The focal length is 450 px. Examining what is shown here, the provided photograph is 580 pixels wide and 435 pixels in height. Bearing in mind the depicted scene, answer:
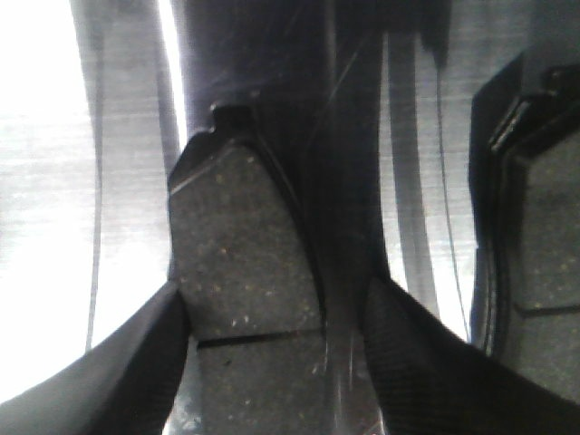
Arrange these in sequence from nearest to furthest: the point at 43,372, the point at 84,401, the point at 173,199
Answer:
1. the point at 84,401
2. the point at 173,199
3. the point at 43,372

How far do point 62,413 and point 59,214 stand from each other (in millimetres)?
67

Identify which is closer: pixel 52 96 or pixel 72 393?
pixel 72 393

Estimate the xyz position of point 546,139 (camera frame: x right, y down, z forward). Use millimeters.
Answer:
(60, -13, 101)

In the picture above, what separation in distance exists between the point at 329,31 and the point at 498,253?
6.9 cm

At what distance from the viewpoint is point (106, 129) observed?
0.111m

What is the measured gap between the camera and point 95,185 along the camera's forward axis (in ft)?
0.378

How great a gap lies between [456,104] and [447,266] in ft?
0.145

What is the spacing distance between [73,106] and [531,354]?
13.2cm

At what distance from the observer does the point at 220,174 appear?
0.334ft

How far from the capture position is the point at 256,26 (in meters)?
0.104

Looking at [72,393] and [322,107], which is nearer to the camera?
[72,393]

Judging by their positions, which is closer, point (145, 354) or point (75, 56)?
point (145, 354)

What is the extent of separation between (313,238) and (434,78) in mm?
51

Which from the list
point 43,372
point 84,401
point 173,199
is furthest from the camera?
point 43,372

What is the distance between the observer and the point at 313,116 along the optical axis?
0.362 ft

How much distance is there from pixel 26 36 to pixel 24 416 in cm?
8.3

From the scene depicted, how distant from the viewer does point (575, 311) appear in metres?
0.113

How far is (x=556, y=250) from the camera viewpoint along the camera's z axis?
11.0cm

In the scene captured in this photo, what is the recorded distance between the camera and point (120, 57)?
0.105 meters

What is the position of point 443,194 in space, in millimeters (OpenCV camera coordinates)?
(43, -1, 117)

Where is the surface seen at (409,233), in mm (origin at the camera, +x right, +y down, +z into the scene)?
(35, 10, 120)

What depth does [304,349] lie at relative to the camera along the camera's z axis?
114 mm
